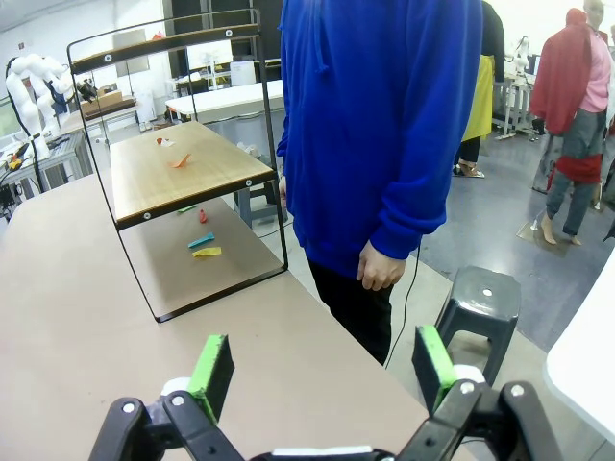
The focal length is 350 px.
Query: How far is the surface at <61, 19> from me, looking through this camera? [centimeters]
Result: 348 cm
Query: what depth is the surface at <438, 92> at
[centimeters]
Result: 41 cm
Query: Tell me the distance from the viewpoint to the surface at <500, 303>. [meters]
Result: 1.02 m
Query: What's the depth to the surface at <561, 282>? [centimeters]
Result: 159 cm
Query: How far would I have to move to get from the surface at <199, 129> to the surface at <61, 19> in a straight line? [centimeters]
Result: 551 cm
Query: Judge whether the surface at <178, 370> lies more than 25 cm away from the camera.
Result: Yes
